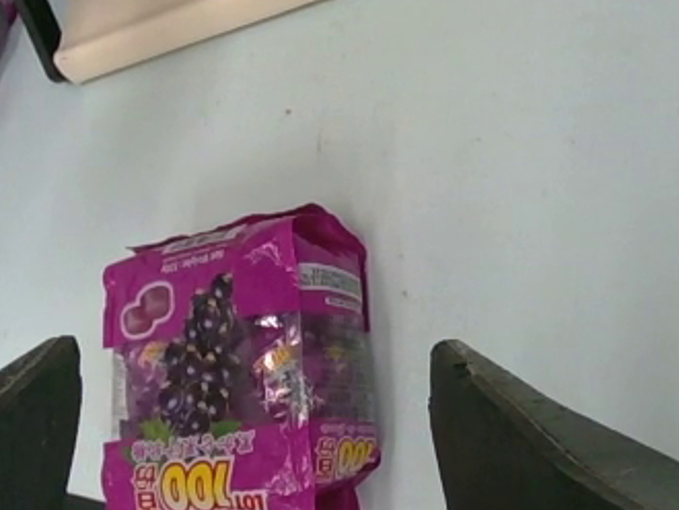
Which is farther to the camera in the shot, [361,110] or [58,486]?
[361,110]

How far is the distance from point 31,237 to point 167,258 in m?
0.219

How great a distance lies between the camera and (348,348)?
15.09 inches

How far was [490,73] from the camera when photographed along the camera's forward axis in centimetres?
42.9

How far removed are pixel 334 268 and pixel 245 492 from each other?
11.4 cm

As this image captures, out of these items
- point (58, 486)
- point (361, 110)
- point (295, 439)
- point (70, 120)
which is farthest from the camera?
point (70, 120)

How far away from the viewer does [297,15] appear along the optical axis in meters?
0.508

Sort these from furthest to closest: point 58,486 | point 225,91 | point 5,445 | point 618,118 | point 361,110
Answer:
1. point 225,91
2. point 361,110
3. point 618,118
4. point 58,486
5. point 5,445

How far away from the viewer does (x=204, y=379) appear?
0.376 meters

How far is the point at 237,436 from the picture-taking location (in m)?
0.359

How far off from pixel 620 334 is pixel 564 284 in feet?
0.110

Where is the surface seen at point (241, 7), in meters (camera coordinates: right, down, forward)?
(-0.063, -0.159, 0.510)

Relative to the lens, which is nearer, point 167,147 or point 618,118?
point 618,118

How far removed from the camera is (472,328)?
0.394 meters

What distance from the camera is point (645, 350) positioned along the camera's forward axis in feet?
1.165

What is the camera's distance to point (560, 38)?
0.416 m

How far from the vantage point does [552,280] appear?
0.382 meters

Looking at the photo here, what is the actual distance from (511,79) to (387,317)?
0.452 ft

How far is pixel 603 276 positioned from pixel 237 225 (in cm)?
17.4

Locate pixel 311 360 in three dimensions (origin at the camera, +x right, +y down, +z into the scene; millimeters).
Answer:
(-13, 47, 361)

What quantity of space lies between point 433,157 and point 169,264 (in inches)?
5.88

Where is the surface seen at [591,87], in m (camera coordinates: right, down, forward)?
(0.120, -0.081, 0.401)

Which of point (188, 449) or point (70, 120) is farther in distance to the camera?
point (70, 120)
